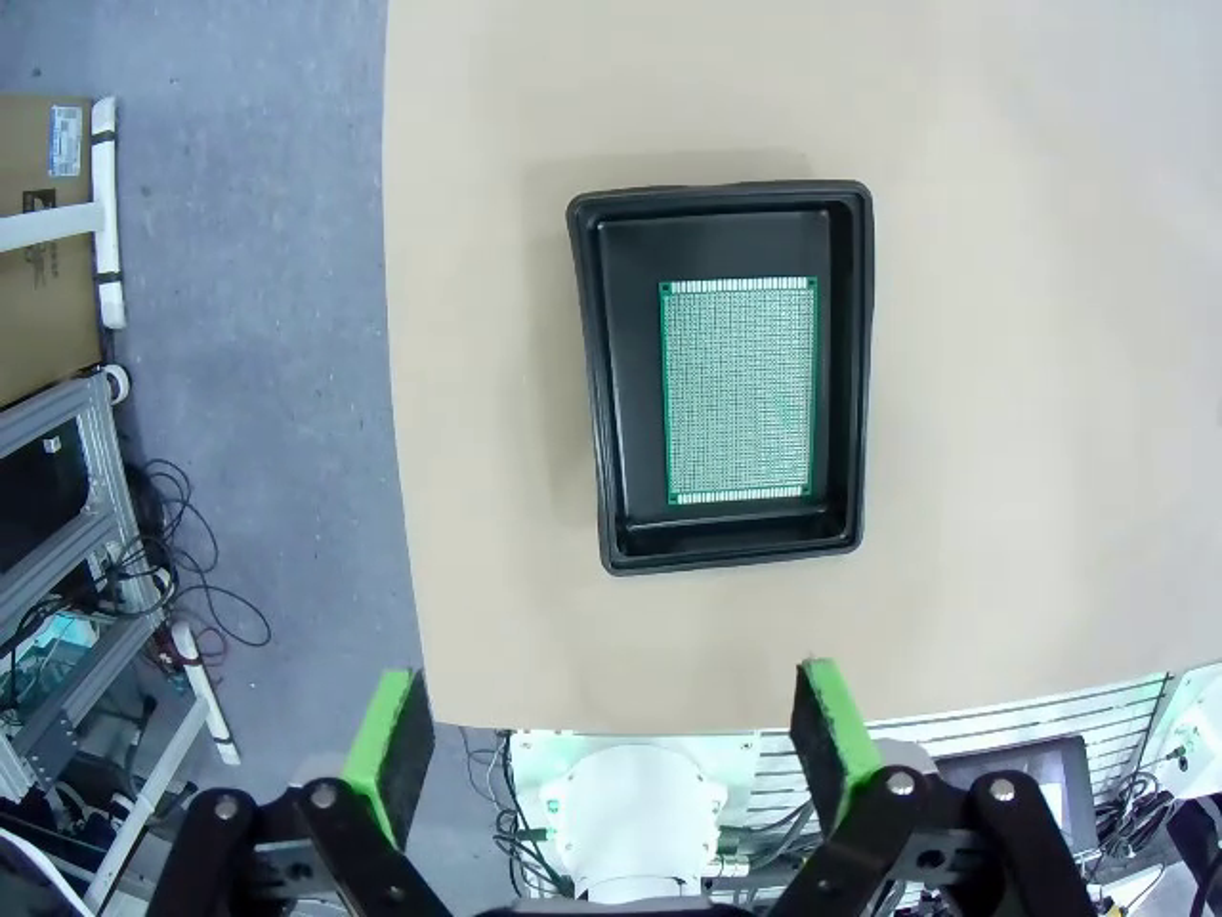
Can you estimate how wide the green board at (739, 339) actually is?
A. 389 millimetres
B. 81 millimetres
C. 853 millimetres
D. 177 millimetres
B. 81 millimetres
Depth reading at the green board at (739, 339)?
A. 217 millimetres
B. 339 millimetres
B. 339 millimetres
